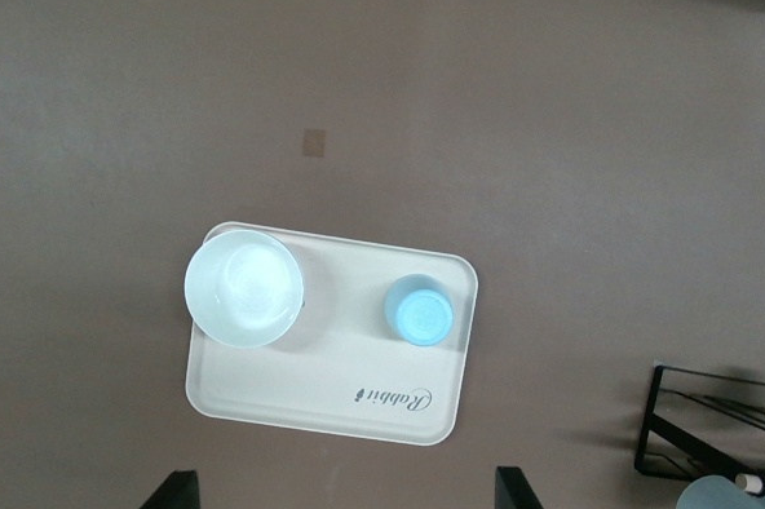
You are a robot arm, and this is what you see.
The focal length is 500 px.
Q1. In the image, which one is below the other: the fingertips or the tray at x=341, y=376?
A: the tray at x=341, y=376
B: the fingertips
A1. B

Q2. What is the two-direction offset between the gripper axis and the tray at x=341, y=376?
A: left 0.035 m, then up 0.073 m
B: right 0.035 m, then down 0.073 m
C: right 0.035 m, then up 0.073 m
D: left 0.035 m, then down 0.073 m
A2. D

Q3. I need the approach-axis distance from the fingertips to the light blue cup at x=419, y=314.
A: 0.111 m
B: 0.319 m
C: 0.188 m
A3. B

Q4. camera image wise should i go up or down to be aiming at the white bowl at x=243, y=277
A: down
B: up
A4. B

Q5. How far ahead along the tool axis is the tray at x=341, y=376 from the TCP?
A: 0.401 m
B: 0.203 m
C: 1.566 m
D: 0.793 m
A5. A

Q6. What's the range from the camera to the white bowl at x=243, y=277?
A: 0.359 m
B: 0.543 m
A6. B

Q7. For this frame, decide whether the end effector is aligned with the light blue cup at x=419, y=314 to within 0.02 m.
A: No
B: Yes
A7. A

